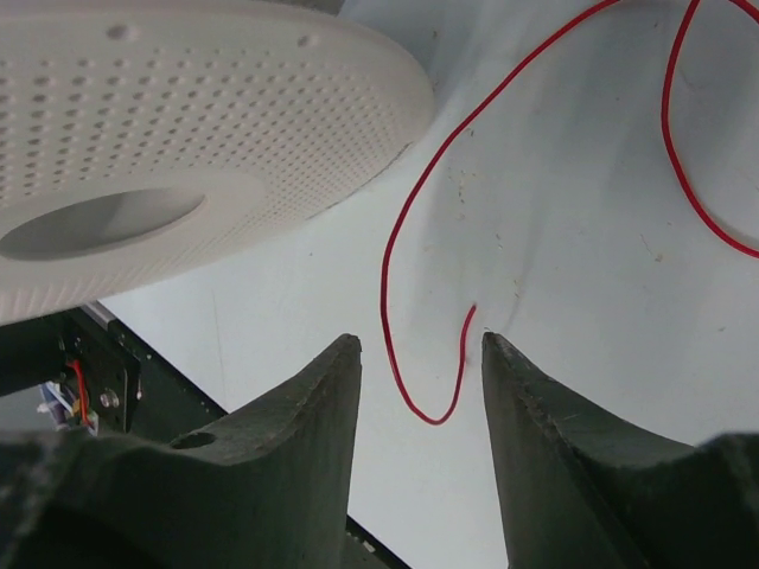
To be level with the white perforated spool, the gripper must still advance 2 centimeters.
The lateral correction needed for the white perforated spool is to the left.
